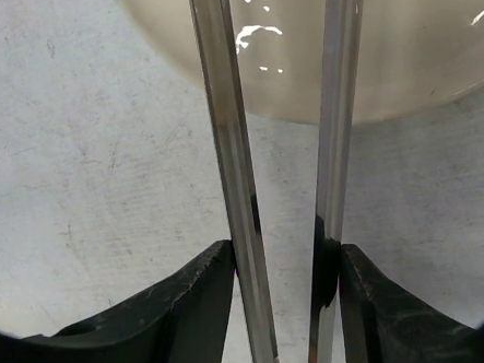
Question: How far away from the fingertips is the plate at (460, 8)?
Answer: About 95 millimeters.

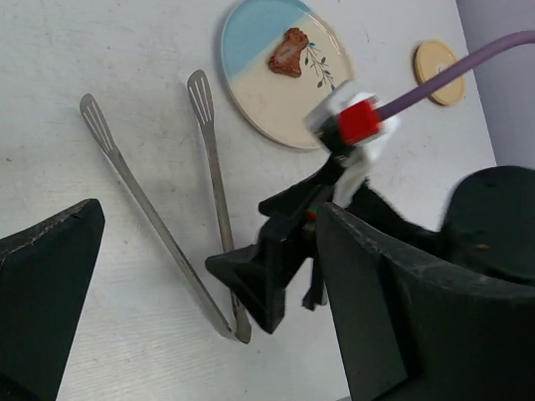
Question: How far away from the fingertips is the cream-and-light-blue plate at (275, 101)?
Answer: About 341 millimeters.

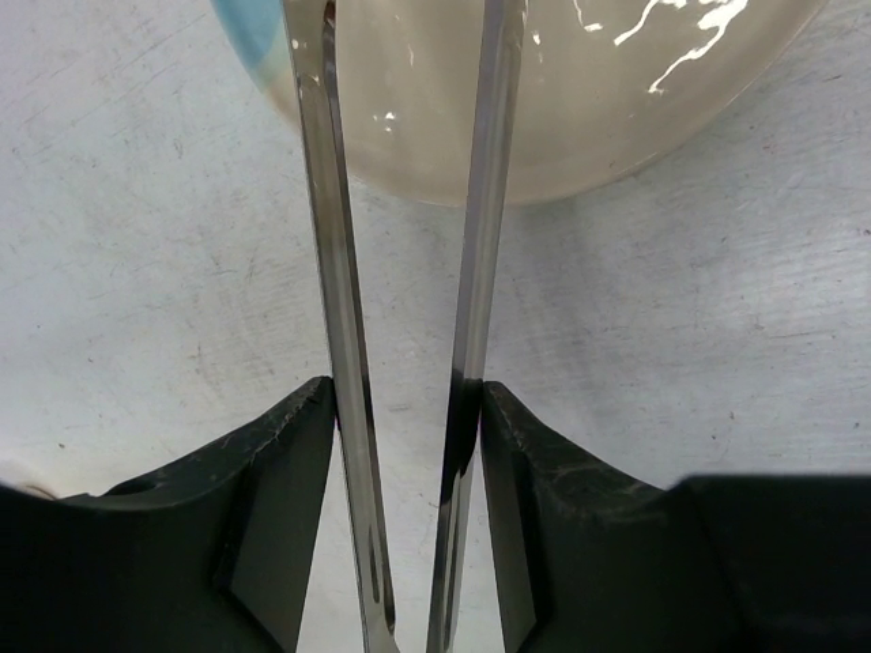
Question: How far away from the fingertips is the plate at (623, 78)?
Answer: About 110 millimeters.

